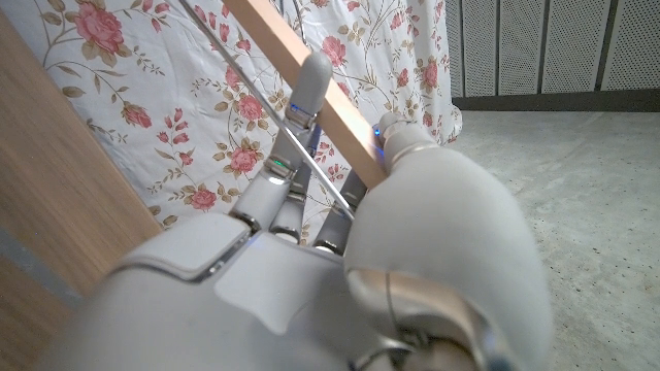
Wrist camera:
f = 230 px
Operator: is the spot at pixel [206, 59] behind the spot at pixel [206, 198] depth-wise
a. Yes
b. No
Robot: b. No
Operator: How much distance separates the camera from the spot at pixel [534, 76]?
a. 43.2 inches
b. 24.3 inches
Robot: a. 43.2 inches
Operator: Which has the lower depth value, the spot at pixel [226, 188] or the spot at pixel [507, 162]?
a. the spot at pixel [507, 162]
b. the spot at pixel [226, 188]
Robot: b. the spot at pixel [226, 188]
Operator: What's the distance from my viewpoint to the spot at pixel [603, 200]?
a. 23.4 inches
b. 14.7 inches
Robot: a. 23.4 inches
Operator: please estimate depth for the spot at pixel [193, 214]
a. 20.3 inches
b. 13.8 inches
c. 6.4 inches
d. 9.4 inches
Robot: a. 20.3 inches
